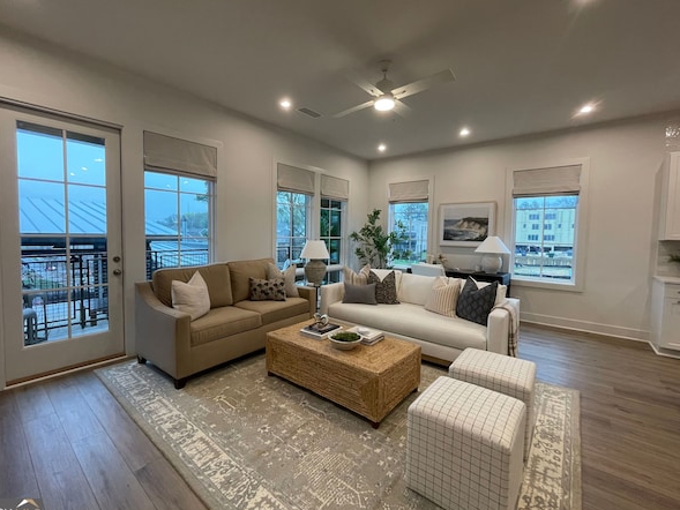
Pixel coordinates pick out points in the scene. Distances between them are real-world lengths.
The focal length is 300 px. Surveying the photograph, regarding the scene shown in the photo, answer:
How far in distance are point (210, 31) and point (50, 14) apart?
1.15 metres

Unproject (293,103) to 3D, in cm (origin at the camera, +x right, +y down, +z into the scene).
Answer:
(-57, -188, 366)

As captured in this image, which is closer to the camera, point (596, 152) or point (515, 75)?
point (515, 75)

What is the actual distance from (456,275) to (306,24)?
403cm

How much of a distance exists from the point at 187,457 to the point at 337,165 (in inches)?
192

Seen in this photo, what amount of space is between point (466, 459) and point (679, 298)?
3.78 meters

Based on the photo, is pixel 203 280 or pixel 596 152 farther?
pixel 596 152

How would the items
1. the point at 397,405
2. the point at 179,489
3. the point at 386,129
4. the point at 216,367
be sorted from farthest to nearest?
1. the point at 386,129
2. the point at 216,367
3. the point at 397,405
4. the point at 179,489

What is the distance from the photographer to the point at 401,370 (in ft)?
7.62

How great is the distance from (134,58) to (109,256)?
1.92m

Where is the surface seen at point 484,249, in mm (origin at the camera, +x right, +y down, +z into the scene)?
(2159, -86, 4616)

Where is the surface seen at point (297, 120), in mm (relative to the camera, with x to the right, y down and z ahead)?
(-617, -1929, 4253)

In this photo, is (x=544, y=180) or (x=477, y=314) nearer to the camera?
(x=477, y=314)

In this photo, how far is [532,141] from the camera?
4.67 meters

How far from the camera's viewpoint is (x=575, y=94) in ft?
10.9

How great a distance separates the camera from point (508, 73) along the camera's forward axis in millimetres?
2916

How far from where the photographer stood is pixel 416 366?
2.50m

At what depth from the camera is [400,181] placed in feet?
19.8

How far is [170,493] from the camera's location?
1553 mm

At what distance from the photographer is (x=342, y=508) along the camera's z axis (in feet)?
4.94

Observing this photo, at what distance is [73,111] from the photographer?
2.63 m

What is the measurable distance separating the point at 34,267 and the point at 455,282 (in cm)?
406

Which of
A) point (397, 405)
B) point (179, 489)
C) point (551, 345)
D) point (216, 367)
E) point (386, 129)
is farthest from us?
point (386, 129)
